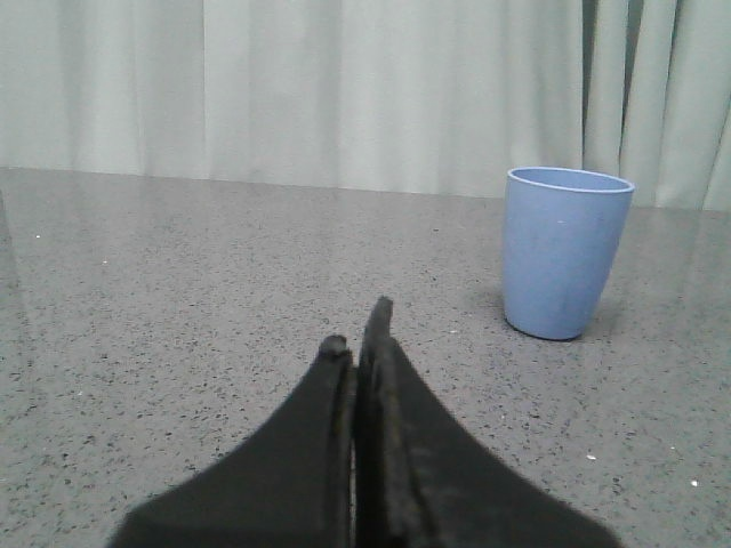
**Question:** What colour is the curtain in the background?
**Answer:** Pale greyish white.

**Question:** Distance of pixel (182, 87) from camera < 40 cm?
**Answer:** No.

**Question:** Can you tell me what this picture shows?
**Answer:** A dark gripper points out over a speckled grey surface with a blue cup standing on the right and a pale curtain behind.

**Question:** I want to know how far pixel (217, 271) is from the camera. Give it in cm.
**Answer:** Around 46.3 cm.

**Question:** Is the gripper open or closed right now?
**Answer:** It looks closed.

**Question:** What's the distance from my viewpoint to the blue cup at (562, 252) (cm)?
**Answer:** Around 34.8 cm.

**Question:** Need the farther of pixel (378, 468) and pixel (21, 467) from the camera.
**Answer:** Pixel (21, 467).

